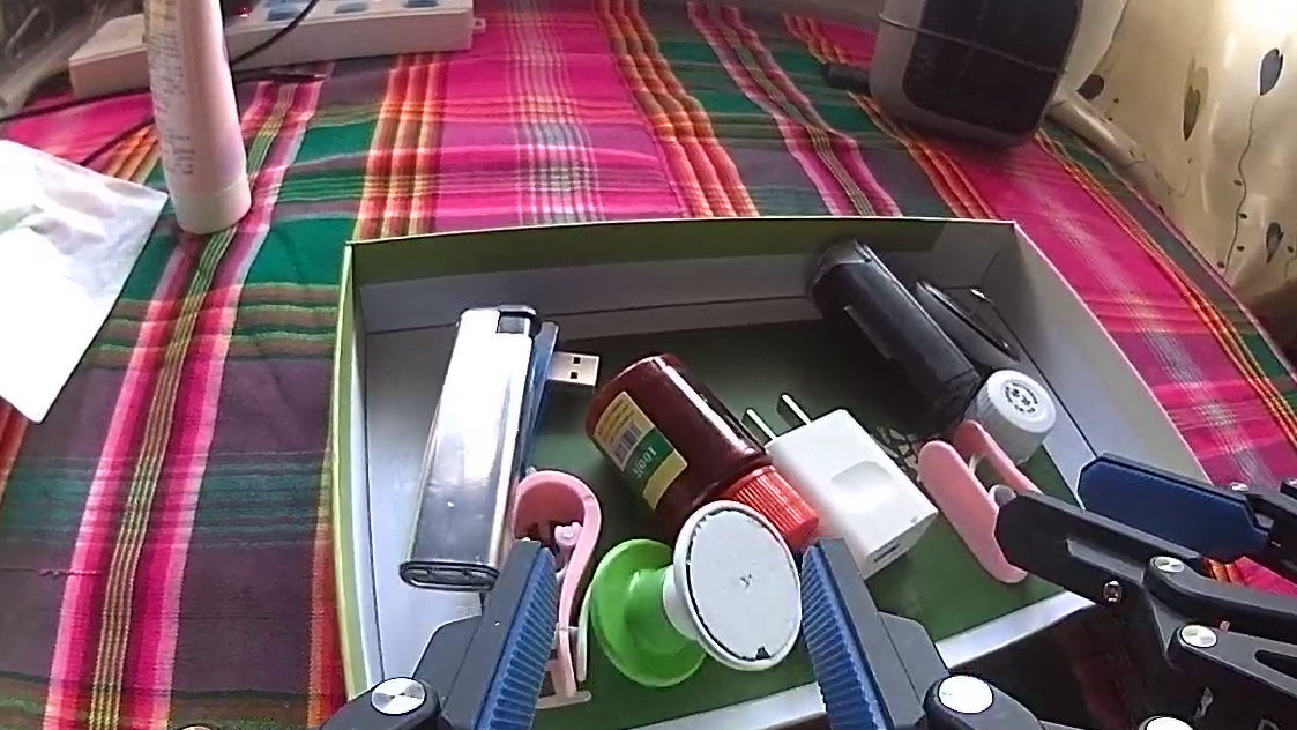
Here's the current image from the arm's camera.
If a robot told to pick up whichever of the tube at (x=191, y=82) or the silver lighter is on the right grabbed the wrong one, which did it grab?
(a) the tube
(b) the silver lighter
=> (a) the tube
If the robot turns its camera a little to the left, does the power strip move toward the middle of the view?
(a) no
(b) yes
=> (b) yes
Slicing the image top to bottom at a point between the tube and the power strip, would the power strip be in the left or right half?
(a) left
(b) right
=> (b) right
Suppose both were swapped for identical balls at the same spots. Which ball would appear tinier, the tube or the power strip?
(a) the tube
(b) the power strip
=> (b) the power strip
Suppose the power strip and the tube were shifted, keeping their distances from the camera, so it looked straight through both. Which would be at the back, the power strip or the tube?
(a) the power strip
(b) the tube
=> (a) the power strip
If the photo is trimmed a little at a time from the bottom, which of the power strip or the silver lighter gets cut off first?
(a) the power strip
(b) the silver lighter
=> (b) the silver lighter
